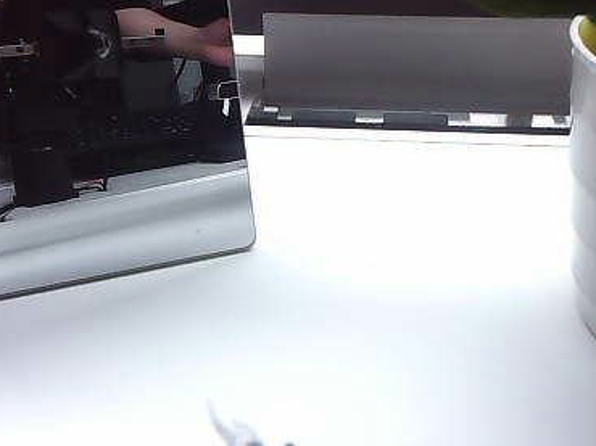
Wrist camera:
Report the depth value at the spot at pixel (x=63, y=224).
Looks like 36.9 centimeters.
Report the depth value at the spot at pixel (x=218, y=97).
Looks like 36.8 centimeters.
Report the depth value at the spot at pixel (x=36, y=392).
Looks like 32.4 centimeters.
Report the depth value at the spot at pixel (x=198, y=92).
Looks like 36.4 centimeters.
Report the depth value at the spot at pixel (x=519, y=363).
Looks like 32.6 centimeters.
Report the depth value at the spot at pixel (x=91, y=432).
Looks like 30.4 centimeters.
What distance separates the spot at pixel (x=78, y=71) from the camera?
It's 34.1 centimeters away.
